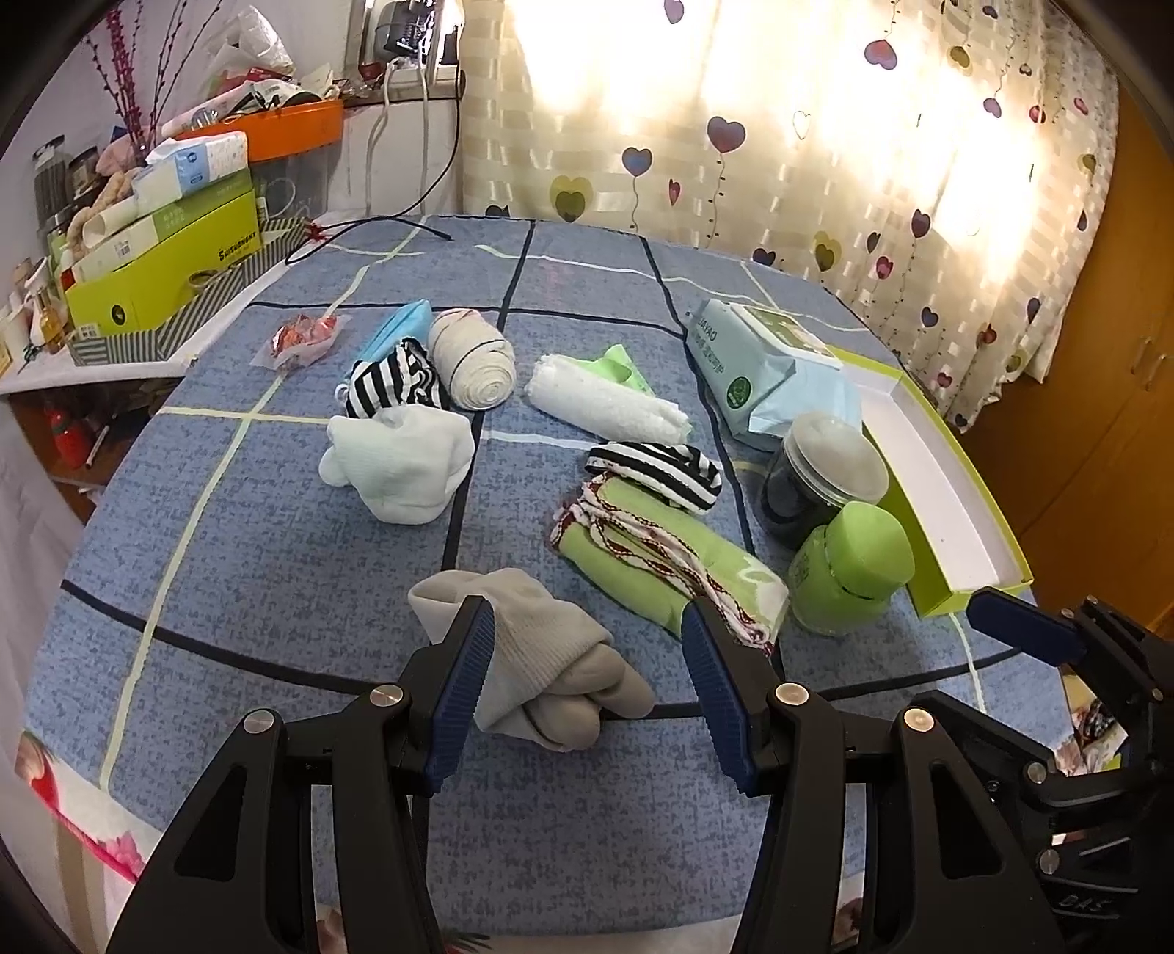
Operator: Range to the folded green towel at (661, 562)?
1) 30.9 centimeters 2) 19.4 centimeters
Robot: 2
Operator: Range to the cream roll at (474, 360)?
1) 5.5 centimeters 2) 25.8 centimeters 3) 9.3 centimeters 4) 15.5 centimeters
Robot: 2
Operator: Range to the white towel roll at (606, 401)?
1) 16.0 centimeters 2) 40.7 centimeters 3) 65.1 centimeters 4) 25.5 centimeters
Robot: 4
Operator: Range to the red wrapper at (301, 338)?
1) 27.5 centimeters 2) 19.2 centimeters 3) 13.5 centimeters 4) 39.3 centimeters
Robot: 1
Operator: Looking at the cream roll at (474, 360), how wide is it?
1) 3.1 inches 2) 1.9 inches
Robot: 2
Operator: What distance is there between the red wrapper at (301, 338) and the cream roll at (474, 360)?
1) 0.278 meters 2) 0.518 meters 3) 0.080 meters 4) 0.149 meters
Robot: 4
